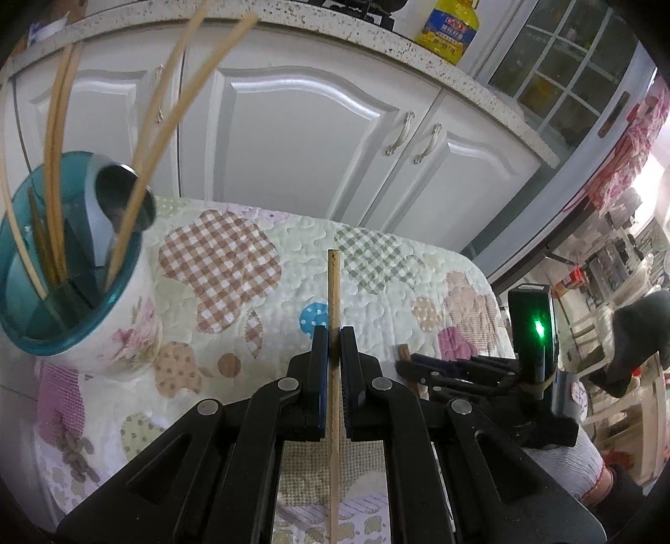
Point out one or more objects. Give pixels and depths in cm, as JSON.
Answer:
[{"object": "quilted patchwork cloth", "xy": [260, 293], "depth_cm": 24.3}, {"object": "dark metal spoon", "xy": [122, 197], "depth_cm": 7.8}]

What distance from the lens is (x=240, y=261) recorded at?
0.254 m

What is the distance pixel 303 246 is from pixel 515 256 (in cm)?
77.3

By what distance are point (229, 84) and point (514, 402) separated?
1.679ft

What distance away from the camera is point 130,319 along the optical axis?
108mm

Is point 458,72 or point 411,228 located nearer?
point 458,72

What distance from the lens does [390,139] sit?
0.449 metres

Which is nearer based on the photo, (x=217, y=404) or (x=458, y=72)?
(x=217, y=404)

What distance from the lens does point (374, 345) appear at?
253 millimetres

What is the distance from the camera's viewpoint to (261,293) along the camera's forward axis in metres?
0.243

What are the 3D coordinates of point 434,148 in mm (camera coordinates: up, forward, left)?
(268, 475, -221)

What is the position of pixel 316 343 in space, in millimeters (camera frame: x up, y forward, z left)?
(-29, 104, 6)

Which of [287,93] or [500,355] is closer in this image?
[500,355]

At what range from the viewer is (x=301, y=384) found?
78 millimetres

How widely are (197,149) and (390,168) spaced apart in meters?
0.394

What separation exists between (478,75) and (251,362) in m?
1.226

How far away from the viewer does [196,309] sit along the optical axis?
210 mm

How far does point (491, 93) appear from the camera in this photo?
0.333m
